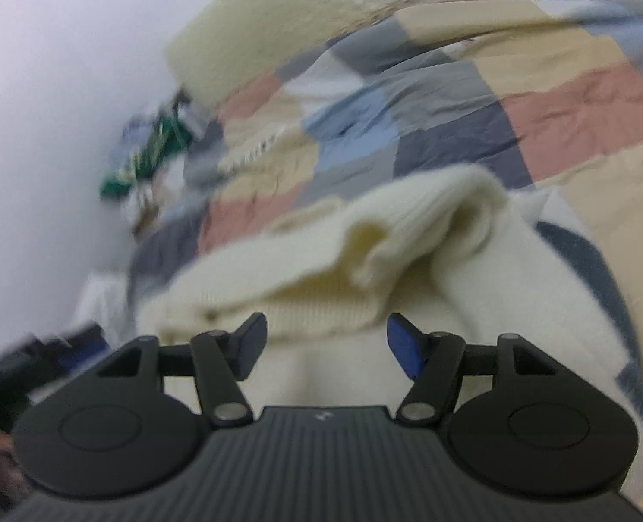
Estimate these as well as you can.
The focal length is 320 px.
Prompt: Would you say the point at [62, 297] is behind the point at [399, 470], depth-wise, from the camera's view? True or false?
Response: True.

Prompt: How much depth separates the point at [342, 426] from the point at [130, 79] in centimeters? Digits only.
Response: 113.5

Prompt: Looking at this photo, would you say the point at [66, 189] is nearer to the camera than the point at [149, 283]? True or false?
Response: False.

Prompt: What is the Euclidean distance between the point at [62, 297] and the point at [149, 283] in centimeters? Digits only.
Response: 76.6

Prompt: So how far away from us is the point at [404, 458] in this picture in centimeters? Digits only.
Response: 4.5

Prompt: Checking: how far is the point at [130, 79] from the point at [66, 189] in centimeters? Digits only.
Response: 63.8

